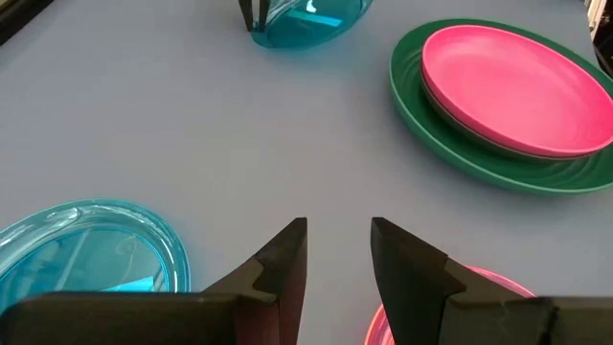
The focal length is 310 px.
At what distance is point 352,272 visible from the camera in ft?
0.754

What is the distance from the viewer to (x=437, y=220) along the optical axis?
0.849ft

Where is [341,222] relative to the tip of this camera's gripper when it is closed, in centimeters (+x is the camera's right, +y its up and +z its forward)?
(1.6, -1.9, 14.2)

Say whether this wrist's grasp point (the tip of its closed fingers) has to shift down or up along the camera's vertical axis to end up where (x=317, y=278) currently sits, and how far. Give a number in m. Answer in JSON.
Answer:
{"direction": "down", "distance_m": 0.055}

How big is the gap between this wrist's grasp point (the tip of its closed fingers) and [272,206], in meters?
0.150

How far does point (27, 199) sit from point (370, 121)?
30.1cm

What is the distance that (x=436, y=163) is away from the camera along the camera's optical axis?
292 millimetres

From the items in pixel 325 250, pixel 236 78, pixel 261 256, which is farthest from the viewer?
pixel 236 78

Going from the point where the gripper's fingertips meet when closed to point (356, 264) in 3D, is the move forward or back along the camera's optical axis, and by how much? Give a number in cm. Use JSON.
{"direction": "forward", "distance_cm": 12.4}

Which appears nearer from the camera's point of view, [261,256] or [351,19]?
[261,256]

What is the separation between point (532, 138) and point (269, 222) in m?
0.264

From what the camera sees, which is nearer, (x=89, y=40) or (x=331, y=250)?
(x=331, y=250)

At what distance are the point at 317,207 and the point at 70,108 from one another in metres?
0.256

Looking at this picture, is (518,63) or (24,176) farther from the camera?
(518,63)

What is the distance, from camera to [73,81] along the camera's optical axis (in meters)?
0.314

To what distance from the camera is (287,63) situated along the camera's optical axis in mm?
355

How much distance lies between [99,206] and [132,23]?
26.3 centimetres

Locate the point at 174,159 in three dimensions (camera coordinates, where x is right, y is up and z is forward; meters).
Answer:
(-0.118, 0.015, 0.272)

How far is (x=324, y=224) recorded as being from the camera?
0.249 meters

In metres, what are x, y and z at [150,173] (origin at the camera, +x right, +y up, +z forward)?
(-0.134, 0.002, 0.262)

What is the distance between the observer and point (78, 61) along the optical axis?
332 mm

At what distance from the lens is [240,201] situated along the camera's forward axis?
255 millimetres

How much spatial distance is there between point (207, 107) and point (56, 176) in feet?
0.455

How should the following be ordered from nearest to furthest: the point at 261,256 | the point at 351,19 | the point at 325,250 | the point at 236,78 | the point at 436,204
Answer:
the point at 261,256 < the point at 325,250 < the point at 436,204 < the point at 236,78 < the point at 351,19

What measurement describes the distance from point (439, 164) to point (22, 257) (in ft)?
1.099

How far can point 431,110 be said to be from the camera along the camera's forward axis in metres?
0.319

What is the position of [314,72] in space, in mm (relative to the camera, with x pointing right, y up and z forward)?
(6, 117, 350)
